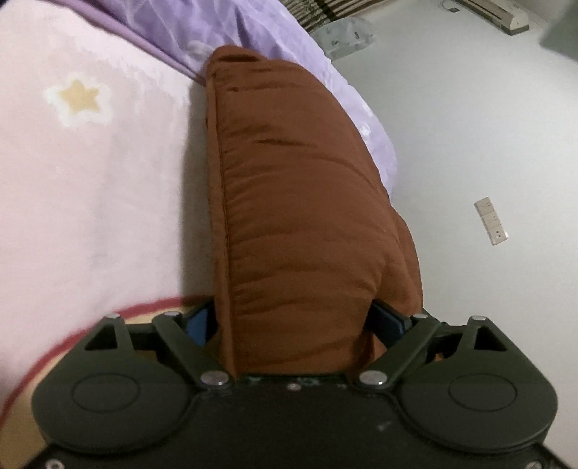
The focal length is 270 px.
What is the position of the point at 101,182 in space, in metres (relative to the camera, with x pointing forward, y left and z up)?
(0.113, 0.103, 0.027)

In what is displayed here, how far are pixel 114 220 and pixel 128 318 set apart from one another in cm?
4.9

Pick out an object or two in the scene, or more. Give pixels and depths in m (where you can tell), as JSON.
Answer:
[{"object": "socket plate", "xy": [491, 222], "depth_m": 1.127}, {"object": "purple duvet", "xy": [274, 32]}, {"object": "pink bed sheet", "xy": [90, 188], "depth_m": 0.106}, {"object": "folded brown garment", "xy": [299, 201], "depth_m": 0.143}]

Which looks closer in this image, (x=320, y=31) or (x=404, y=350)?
(x=404, y=350)

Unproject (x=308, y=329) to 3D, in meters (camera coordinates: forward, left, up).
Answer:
(0.116, -0.005, -0.043)

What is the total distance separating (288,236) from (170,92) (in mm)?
172

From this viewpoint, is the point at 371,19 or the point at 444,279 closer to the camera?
the point at 444,279

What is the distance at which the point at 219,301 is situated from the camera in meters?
0.12

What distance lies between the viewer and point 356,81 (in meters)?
1.82

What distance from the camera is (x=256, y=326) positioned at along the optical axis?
118 mm

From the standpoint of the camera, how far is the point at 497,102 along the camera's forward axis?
1.19m

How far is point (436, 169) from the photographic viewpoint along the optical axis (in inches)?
53.11

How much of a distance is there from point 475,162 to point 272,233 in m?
1.54

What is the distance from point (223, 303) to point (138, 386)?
0.07 meters

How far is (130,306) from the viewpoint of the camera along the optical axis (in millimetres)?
106

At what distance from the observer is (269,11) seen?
0.34 m

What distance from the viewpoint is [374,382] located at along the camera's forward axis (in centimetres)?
5.7

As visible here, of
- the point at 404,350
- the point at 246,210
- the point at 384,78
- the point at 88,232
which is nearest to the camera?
the point at 404,350
